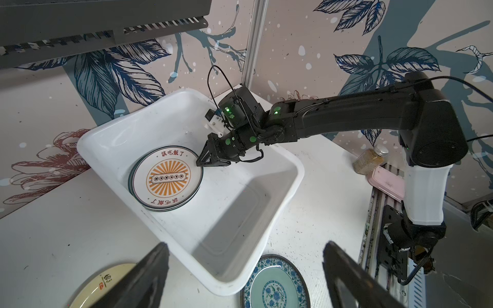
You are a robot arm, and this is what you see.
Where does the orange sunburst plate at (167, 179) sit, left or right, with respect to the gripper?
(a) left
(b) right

a

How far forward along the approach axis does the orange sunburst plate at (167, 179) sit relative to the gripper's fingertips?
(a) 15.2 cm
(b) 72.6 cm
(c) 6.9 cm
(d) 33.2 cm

d

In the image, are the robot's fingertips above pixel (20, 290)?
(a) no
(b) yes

b

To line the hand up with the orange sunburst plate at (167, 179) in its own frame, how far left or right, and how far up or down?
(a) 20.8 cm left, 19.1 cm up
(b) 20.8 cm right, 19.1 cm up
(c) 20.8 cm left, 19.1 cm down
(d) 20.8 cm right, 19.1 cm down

c

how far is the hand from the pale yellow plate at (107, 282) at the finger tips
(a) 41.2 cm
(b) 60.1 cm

a

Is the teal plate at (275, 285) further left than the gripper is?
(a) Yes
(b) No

b

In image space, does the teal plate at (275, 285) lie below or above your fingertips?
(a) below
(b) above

a

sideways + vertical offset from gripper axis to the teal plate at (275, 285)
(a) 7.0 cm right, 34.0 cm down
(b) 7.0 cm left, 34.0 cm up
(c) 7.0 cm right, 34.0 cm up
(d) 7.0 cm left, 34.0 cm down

a

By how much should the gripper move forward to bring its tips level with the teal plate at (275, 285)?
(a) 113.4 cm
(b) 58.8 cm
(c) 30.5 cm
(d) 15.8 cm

d

